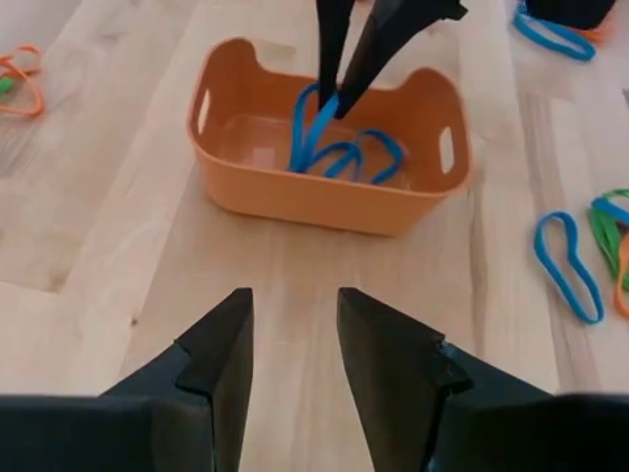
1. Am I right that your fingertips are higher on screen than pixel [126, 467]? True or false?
true
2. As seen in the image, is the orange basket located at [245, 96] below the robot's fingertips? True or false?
false
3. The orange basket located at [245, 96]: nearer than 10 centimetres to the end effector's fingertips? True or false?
false
